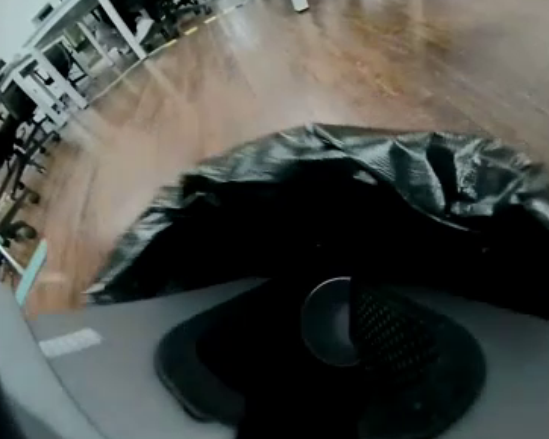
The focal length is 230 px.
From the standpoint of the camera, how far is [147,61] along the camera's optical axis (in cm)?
122.1

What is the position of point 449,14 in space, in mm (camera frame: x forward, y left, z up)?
(305, -414, 488)

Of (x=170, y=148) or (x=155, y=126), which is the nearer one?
(x=170, y=148)

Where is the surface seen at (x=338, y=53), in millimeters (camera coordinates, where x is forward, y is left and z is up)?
(408, -133, 367)

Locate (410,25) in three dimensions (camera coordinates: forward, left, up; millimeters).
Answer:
(348, -307, 450)

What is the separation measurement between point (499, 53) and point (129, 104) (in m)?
1.305

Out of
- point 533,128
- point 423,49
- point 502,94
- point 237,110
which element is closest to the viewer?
point 533,128

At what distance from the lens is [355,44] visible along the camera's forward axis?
39.8 cm

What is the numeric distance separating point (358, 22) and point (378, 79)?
0.307 m

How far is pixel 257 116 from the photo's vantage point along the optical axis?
1.414 feet

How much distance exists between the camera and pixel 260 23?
0.727m

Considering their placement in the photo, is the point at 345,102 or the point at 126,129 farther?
the point at 126,129

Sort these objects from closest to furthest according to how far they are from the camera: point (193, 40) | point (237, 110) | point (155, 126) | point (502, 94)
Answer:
point (502, 94) < point (237, 110) < point (155, 126) < point (193, 40)

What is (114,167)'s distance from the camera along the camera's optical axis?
0.654 m

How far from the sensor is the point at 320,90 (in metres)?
0.381

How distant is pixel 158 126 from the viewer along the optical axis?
2.062ft

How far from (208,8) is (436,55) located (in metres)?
1.897

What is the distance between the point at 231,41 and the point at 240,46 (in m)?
0.120

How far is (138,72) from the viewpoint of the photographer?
1176 millimetres

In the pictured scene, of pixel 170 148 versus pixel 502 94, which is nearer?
pixel 502 94

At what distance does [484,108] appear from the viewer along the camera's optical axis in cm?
21.0

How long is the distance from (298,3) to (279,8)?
15.3cm

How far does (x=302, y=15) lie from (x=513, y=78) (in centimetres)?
72.1
